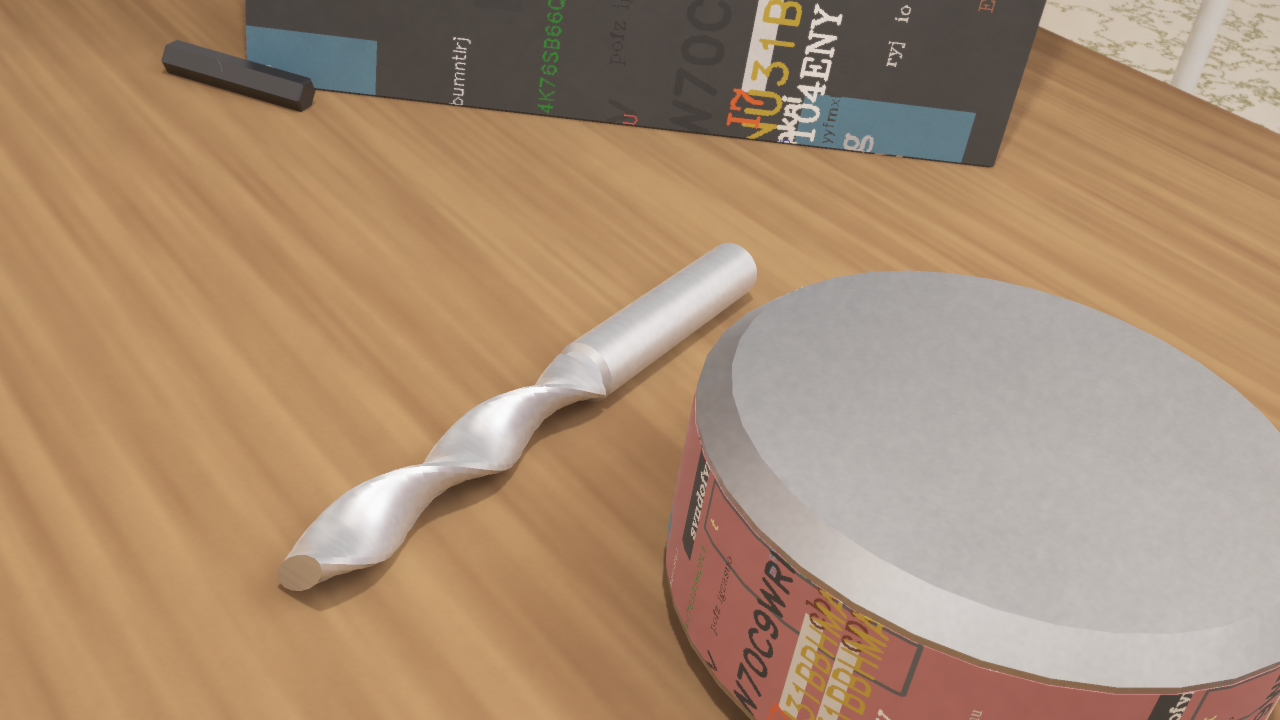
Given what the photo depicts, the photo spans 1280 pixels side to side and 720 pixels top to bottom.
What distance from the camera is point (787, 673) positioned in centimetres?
15.7

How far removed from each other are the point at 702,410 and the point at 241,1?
23.9 centimetres

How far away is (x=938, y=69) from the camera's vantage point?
31.5cm

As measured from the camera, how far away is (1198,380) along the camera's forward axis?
188 mm

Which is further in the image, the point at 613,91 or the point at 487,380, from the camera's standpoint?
the point at 613,91

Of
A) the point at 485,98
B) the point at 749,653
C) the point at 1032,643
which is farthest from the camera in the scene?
the point at 485,98

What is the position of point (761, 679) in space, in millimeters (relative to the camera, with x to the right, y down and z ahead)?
(15, 39, 160)

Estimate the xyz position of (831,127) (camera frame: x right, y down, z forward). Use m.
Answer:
(0.047, -0.057, 0.322)

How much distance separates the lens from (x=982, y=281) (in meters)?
0.204

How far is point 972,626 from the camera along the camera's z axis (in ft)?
0.465

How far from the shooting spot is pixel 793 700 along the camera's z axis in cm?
15.7

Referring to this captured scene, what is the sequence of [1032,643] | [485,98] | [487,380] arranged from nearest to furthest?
[1032,643]
[487,380]
[485,98]

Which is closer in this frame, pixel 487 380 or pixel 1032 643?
pixel 1032 643

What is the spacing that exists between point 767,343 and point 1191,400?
0.198 feet

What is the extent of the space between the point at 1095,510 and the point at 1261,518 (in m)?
0.022

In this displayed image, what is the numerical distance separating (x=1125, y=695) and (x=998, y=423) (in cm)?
4.2

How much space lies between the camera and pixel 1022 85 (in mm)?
385

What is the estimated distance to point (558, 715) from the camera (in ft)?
0.545

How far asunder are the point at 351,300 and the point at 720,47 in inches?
4.68

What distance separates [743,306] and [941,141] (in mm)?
98

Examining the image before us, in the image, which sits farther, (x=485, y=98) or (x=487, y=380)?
(x=485, y=98)

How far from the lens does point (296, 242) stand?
0.253 metres

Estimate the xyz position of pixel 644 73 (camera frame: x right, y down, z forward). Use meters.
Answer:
(0.001, -0.068, 0.313)
